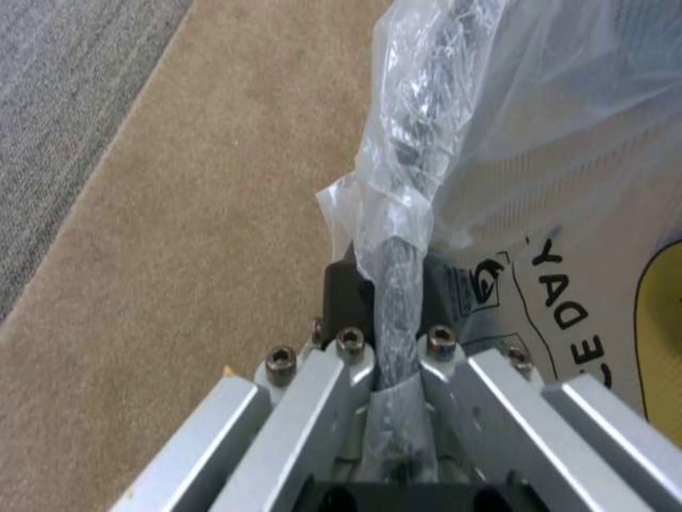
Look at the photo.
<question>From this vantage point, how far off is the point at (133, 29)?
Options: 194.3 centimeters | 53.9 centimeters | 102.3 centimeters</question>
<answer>53.9 centimeters</answer>
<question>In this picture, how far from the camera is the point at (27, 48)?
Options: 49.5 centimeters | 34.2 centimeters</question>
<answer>49.5 centimeters</answer>
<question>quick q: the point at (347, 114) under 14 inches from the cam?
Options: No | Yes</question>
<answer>No</answer>
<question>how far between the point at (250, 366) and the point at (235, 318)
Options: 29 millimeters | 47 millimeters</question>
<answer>47 millimeters</answer>
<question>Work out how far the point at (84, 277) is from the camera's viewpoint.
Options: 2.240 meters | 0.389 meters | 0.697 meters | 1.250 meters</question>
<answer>0.389 meters</answer>
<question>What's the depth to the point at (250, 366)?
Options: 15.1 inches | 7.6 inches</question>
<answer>15.1 inches</answer>
